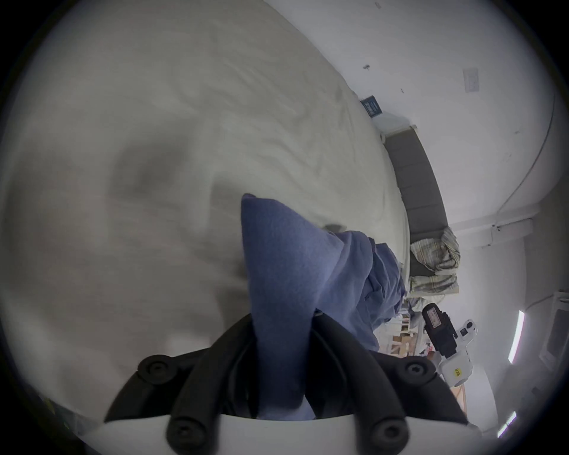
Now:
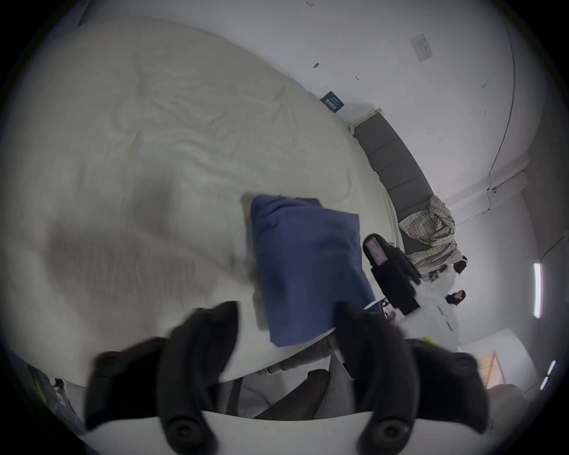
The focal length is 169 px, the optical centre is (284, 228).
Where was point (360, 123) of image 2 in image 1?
[392, 134]
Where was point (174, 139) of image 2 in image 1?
[262, 134]
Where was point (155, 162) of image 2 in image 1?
[242, 167]
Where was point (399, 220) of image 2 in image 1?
[411, 242]
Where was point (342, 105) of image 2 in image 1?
[380, 112]
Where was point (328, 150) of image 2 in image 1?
[373, 165]
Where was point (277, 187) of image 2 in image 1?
[345, 212]
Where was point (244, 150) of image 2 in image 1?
[325, 164]
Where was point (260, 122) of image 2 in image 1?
[331, 128]
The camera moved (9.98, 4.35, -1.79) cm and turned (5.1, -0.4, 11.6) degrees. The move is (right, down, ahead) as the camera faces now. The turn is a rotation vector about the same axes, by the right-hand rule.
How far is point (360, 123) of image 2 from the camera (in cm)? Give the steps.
Same point in image 1: (392, 134)
Lens distortion: too large to triangulate
Depth by eye: about 108.3 cm
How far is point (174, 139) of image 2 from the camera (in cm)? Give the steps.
Same point in image 1: (262, 134)
Lens distortion: too large to triangulate
Depth by eye: about 15.6 cm
